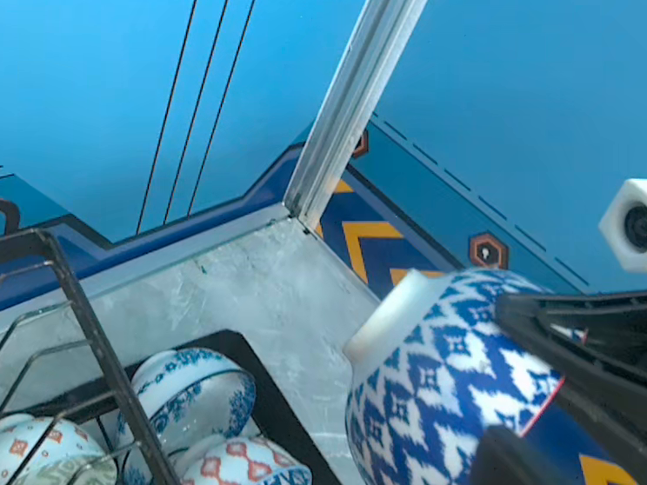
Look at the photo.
[request] Need to know the nearer one: the surface at x=317, y=466 or the pale-green patterned bowl at x=28, y=483.
[reply] The pale-green patterned bowl at x=28, y=483
[request] What distance separates the pale-green patterned bowl at x=28, y=483 from the surface at x=83, y=472?
[reply] 0.034 metres
[request] Does the surface at x=83, y=472 sit beyond the 0.6 metres mark from the camera?
[reply] Nope
